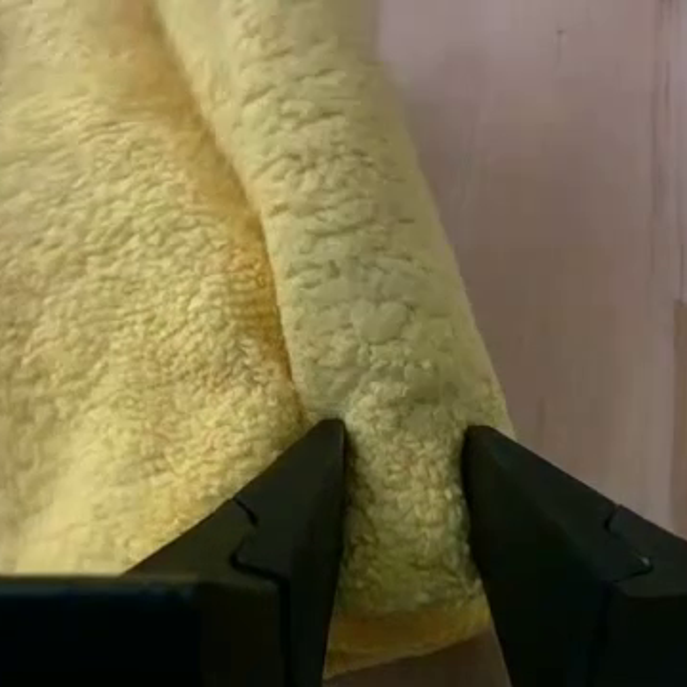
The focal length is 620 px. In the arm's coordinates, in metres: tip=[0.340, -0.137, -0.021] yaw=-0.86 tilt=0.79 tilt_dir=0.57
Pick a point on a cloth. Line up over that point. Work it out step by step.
Cloth: pixel (100, 270)
Going straight down, the gripper lands at: (415, 457)
Gap right in the picture ≈ -0.059 m
Gap up in the picture ≈ 0.034 m
Picture right, in the arm's axes = (cos(yaw), sin(yaw)) = (cos(-0.86), sin(-0.86)) = (0.652, -0.758)
Picture up, in the arm's axes = (-sin(yaw), cos(yaw)) = (0.758, 0.652)
Move = gap right * picture right + gap up * picture up = -0.059 * (0.652, -0.758) + 0.034 * (0.758, 0.652) = (-0.013, 0.067) m
Goal = tip + move = (0.340, -0.137) + (-0.013, 0.067) = (0.327, -0.070) m
Length of the move = sqrt((-0.013)^2 + 0.067^2) = 0.068 m
Lined up to begin with (within 0.02 m)? 0.068 >= 0.02, so no
